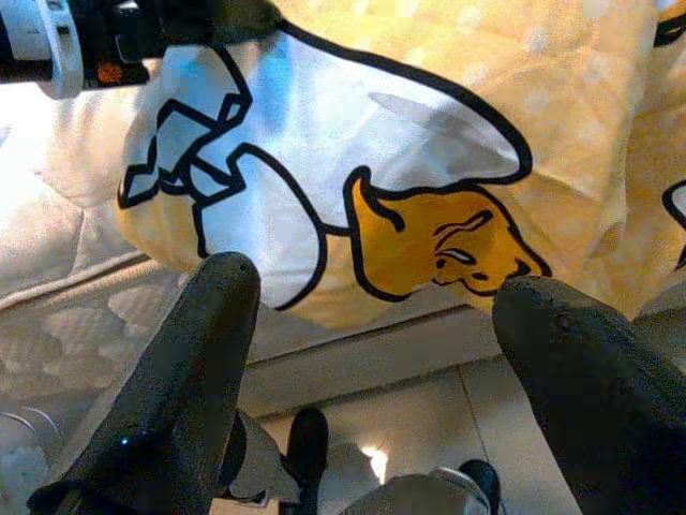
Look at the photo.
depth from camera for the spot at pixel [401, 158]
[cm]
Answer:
Around 22.3 centimetres.
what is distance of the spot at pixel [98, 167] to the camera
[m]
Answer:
Around 0.299 metres.
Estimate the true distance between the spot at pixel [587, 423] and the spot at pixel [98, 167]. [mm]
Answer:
Around 322 millimetres.
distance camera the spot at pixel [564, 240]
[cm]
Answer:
Around 25.8 centimetres.
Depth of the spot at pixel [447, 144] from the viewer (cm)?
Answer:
Around 21.6 centimetres.
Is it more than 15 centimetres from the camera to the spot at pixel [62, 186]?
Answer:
Yes.
